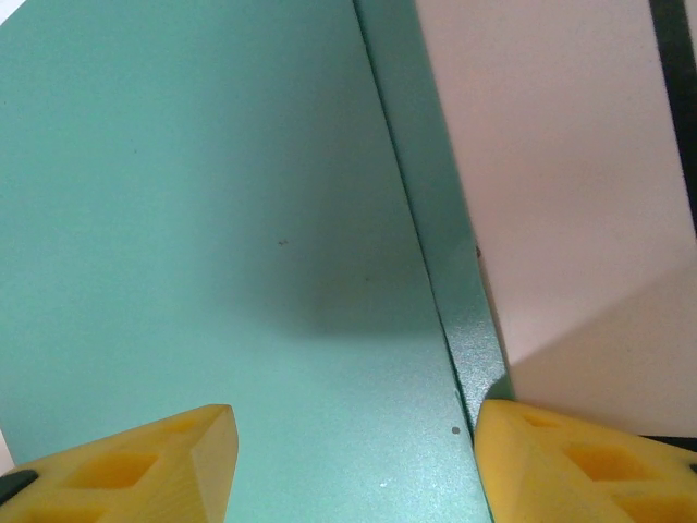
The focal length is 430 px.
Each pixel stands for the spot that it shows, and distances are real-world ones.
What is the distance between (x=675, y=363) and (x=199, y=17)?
0.13m

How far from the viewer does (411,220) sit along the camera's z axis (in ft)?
0.30

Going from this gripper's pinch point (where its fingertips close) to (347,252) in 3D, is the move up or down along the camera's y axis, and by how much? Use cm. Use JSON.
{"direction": "up", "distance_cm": 3.8}

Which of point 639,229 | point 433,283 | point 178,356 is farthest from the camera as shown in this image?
point 178,356

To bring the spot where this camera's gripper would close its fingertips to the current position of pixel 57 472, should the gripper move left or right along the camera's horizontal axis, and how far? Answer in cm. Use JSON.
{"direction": "left", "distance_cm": 4.6}

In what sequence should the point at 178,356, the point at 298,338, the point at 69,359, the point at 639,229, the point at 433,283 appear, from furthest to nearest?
the point at 69,359 > the point at 178,356 > the point at 298,338 > the point at 433,283 > the point at 639,229

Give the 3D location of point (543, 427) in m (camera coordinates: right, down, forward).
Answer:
(0.034, 0.028, 0.075)

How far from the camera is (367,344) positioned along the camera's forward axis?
0.10 m

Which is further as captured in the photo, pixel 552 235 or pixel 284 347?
pixel 284 347

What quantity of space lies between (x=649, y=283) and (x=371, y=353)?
0.191ft

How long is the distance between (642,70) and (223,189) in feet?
0.31

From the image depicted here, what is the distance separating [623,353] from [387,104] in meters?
0.07

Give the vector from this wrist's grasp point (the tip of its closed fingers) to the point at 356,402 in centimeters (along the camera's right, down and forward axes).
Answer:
(0.0, 0.1, 1.7)

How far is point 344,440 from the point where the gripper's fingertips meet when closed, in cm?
2.6

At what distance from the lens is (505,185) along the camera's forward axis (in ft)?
0.26

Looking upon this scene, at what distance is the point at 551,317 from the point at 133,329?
13.8 cm

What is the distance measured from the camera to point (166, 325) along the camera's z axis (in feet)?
0.47

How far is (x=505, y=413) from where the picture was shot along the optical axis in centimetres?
8.1

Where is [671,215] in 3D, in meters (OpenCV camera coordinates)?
(0.051, -0.008, 0.068)

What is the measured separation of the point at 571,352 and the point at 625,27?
55 millimetres

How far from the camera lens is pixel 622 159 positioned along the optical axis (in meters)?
0.07

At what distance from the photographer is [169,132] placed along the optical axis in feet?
0.40

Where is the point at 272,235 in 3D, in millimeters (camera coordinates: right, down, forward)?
(-19, -8, 112)

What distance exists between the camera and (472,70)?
0.255 feet

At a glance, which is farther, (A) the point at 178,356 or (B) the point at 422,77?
(A) the point at 178,356

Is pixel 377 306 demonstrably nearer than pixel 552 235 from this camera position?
No

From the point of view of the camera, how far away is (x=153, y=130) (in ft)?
0.41
